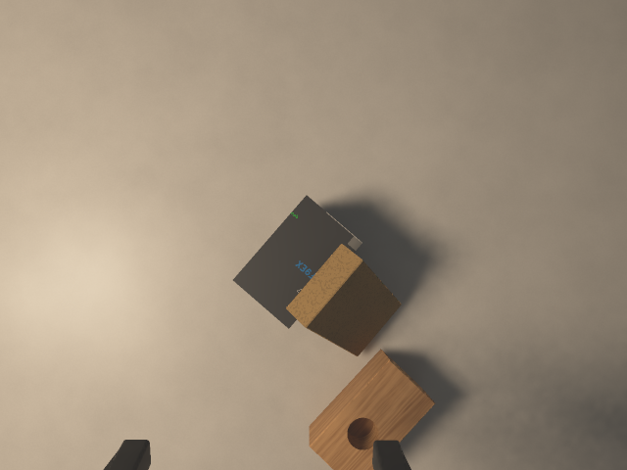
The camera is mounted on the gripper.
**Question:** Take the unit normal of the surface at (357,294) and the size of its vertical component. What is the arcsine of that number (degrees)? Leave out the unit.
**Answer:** 32

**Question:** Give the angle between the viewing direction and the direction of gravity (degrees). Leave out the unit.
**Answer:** 3

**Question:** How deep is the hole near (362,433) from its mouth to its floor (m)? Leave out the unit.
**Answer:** 0.02

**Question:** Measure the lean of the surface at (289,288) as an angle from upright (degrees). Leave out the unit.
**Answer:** 90

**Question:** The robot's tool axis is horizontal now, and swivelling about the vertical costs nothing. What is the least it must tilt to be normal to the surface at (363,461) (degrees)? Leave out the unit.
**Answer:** 90

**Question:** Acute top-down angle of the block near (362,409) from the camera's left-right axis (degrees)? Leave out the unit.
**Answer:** 46

